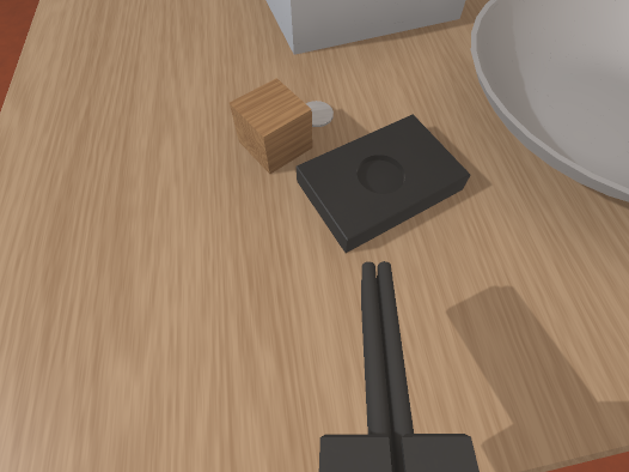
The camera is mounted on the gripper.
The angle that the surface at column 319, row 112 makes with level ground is 0 degrees.
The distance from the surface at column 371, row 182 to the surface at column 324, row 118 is 0.05 meters.
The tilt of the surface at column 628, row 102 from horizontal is 0 degrees.
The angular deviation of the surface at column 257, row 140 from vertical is 1 degree.
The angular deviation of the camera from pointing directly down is 28 degrees.
